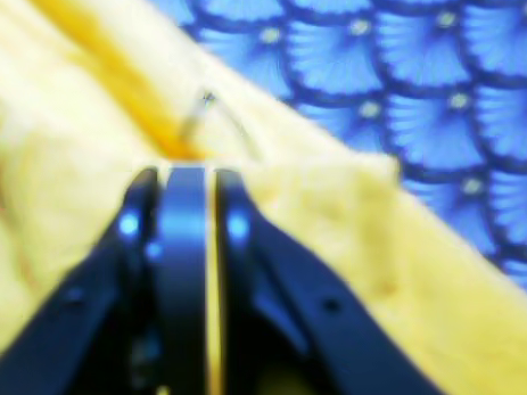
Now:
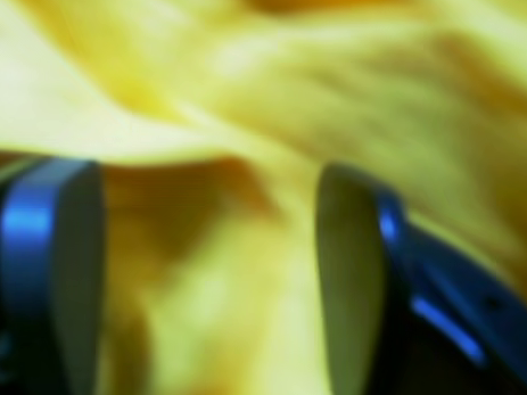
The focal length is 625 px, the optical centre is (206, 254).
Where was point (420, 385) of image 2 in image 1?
on the gripper
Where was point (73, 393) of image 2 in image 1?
on the gripper
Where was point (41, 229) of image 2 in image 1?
moved
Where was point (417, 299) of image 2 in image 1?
on the gripper
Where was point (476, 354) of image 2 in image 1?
on the gripper
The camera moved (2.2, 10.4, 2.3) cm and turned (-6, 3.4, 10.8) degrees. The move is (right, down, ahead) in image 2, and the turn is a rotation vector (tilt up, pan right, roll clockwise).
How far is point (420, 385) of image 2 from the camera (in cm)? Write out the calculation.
Match in image 1: it moves with the camera, so can't triangulate
Estimated depth ≈ 8.3 cm
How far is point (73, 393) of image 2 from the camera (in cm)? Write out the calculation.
Match in image 1: it moves with the camera, so can't triangulate
Estimated depth ≈ 9.2 cm
